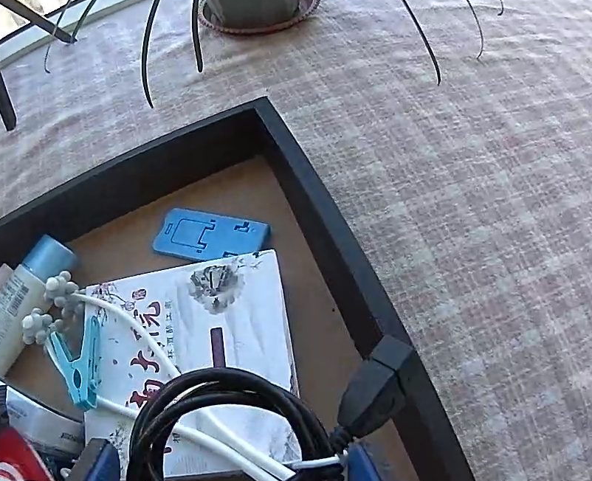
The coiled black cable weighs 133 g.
Prompt: Along the camera's viewing axis, how much farther is the point at <489, 184> than the point at <531, 436>? Answer in a sentence.
Response: The depth of the point at <489, 184> minus the depth of the point at <531, 436> comes out to 9.2 centimetres.

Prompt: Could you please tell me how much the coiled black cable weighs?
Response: The coiled black cable weighs 133 g.

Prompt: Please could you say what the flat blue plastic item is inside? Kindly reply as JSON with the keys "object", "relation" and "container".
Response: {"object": "flat blue plastic item", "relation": "in", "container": "black-edged tray"}

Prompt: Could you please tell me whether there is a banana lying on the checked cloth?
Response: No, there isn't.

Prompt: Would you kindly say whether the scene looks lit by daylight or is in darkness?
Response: Lit by daylight.

